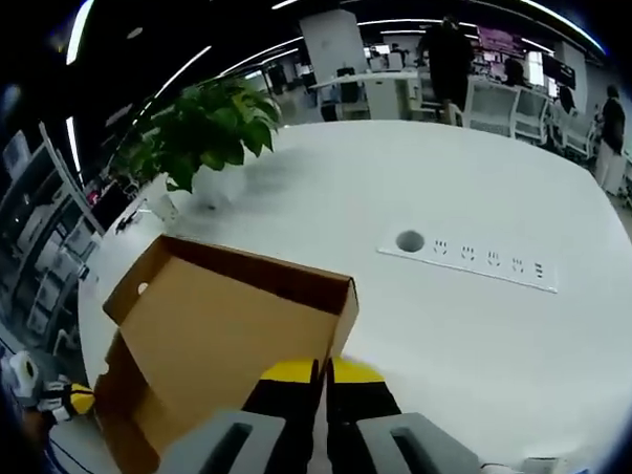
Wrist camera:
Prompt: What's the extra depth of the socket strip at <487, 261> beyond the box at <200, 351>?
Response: 8.1 centimeters.

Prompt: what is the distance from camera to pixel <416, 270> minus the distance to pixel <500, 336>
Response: 9.7 centimeters.

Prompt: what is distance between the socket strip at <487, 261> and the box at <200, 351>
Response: 35.4 centimeters.

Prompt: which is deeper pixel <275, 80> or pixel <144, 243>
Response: Pixel <275, 80>.

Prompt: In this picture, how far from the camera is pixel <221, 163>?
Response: 40.3 centimeters.

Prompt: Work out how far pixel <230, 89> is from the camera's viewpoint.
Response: 37.9 centimeters.

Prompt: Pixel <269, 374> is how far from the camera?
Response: 8.3 centimeters.

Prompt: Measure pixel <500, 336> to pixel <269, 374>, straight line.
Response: 24.8 centimeters.

